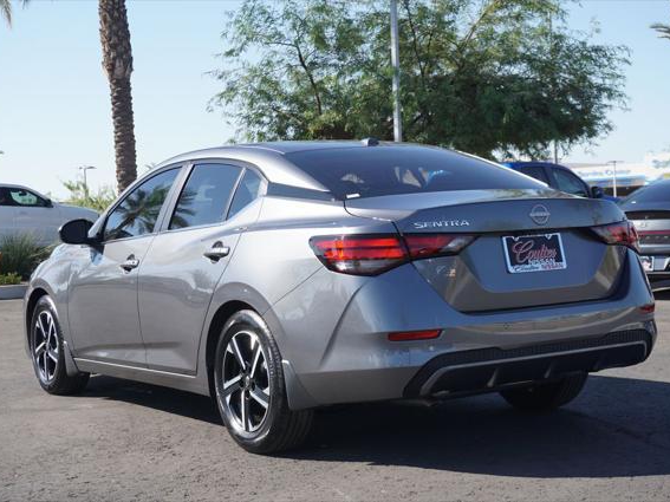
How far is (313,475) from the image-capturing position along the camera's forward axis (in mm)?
5243

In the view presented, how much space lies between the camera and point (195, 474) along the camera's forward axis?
5.42 m

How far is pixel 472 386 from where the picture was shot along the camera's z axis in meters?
5.11

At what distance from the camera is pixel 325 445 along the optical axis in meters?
5.86

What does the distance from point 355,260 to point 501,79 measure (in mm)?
25007

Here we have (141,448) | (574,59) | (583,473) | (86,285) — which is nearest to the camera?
(583,473)

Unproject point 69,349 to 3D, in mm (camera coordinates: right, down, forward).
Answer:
(-1811, 668, 7564)

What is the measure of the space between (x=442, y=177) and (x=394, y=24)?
22624 millimetres

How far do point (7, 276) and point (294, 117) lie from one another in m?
13.2

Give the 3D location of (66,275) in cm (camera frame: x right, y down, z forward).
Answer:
(-183, 17, 757)

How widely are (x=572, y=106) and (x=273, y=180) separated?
968 inches

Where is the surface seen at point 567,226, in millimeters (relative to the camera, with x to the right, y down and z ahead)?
(1138, -121, 5410)

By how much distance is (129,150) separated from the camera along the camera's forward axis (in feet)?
85.3

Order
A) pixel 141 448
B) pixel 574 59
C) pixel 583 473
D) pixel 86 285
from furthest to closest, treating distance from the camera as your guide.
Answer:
pixel 574 59
pixel 86 285
pixel 141 448
pixel 583 473

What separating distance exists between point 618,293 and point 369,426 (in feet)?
5.39

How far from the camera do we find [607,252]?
5573 millimetres

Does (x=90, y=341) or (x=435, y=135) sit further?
(x=435, y=135)

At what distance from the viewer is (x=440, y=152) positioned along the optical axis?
6539 millimetres

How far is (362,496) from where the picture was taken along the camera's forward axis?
4.84m

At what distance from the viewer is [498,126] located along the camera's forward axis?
2867cm

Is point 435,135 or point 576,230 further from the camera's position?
point 435,135

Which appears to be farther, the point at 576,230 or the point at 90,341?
the point at 90,341

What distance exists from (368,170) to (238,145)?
0.91 meters
